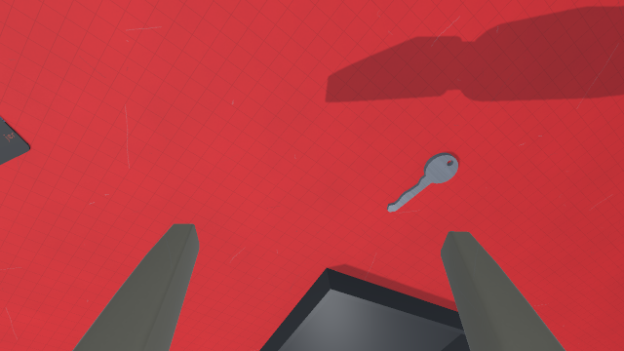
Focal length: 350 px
Input: Does the key near (432, 174) appear on the right-hand side relative to the gripper?
Output: Yes
Input: In the approach direction, what's the distance between the fingertips and the key near (432, 174)?
Output: About 9.1 centimetres
Input: Would point (369, 262) remain out ahead of the end effector after it moves 5 centimetres forward?
Output: Yes
Input: What's the depth of point (463, 96) in this frame?
Output: About 19.3 centimetres
Input: point (333, 81) less than 19 centimetres from the end effector fingertips
Output: Yes
